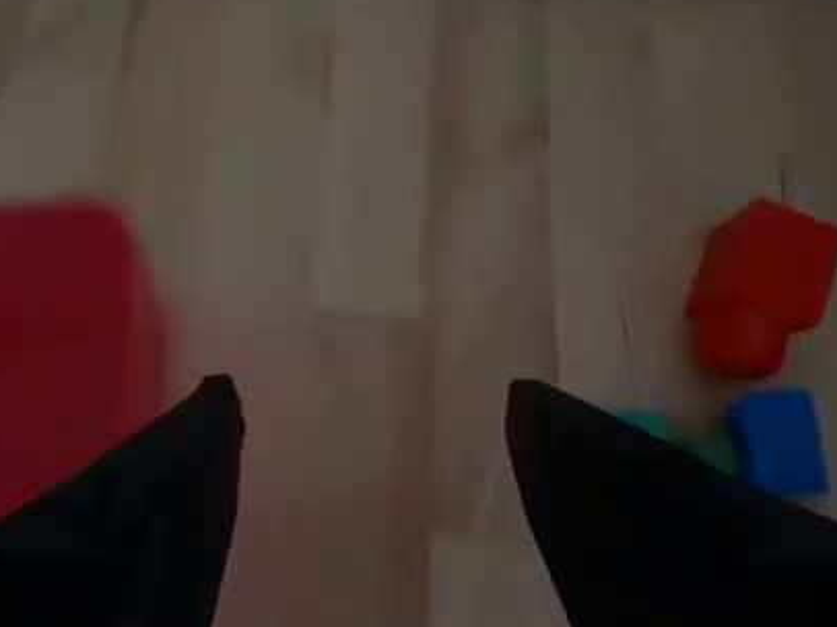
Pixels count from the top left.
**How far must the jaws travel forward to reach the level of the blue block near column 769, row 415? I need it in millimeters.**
Around 88 millimeters forward.

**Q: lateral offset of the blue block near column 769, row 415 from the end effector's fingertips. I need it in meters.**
Close to 0.130 meters right.

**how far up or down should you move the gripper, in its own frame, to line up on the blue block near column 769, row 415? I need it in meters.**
Go 0.050 meters down.

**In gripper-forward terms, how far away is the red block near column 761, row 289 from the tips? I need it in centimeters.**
Roughly 11.2 centimeters ahead of the tips.

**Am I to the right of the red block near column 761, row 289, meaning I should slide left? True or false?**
False

